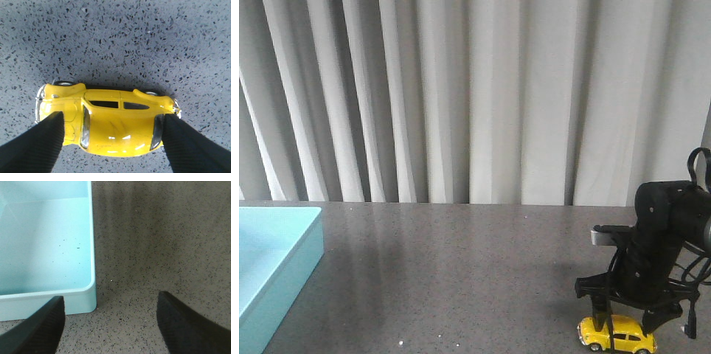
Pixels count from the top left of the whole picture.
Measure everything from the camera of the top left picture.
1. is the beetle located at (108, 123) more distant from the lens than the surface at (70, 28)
Nope.
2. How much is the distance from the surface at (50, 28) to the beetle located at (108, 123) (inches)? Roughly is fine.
The distance is about 3 in.
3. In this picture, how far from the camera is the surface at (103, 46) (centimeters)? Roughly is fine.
Around 14 cm.
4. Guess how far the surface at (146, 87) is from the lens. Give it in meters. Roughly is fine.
I'd say 0.15 m.
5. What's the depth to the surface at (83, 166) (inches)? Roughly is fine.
That's 7 in.
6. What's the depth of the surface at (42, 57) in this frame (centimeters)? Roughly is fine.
Roughly 15 cm from the viewpoint.
